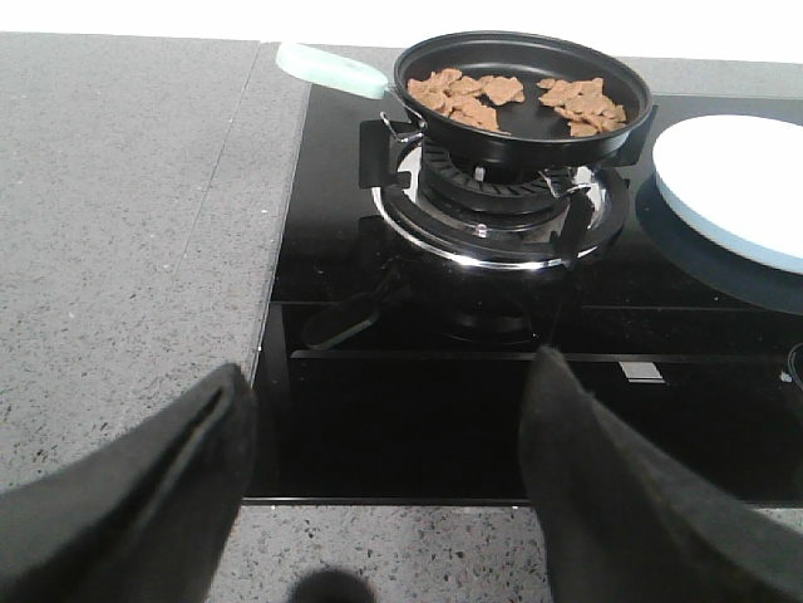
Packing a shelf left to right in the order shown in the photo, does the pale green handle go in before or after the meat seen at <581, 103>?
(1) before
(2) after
1
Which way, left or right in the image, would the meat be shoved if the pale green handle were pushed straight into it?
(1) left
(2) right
2
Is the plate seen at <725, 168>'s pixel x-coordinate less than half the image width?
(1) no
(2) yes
1
